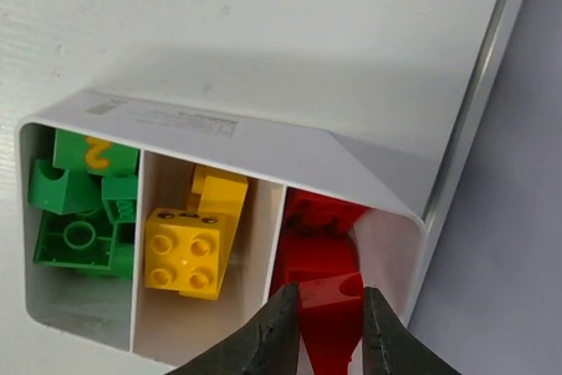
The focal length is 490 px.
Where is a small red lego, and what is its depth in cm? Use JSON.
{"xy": [331, 300], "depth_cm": 13.9}
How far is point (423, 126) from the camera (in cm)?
29.9
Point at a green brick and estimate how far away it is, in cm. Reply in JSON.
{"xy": [57, 191], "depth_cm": 19.7}
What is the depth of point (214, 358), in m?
0.090
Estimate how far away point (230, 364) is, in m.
0.086
